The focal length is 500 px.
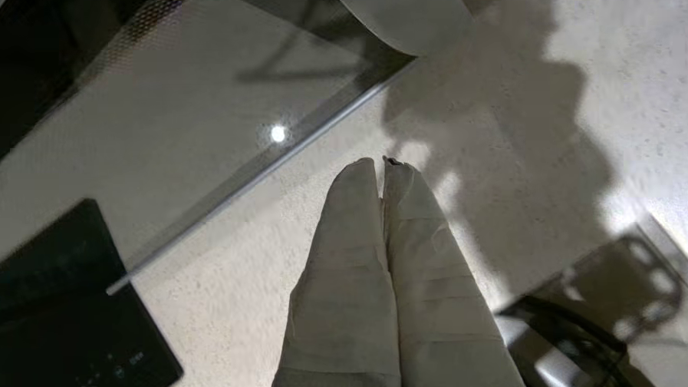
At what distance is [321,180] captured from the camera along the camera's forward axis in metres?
0.379

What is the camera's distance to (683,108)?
0.944ft

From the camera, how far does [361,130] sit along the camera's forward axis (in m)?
0.361

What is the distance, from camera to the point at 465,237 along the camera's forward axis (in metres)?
0.343

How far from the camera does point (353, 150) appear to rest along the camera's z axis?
0.366m

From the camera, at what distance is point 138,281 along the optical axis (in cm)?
45.9

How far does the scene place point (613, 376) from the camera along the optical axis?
319mm

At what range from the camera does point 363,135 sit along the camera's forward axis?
36.1cm

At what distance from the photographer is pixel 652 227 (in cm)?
30.6
